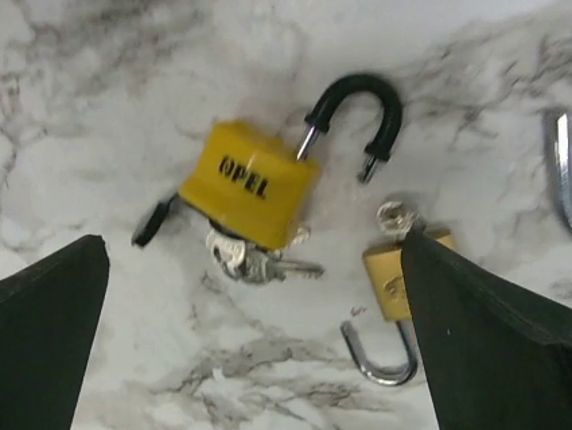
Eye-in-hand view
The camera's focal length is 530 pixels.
[INFO] closest between the spot at pixel (x=487, y=355) and the spot at pixel (x=166, y=95): The spot at pixel (x=487, y=355).
[INFO] camera range to the spot at pixel (x=505, y=49): 187 mm.
[INFO] the spot at pixel (x=166, y=95) to the spot at pixel (x=505, y=49) straight line: 138 mm.
[INFO] range to the spot at pixel (x=279, y=169): 198 mm.
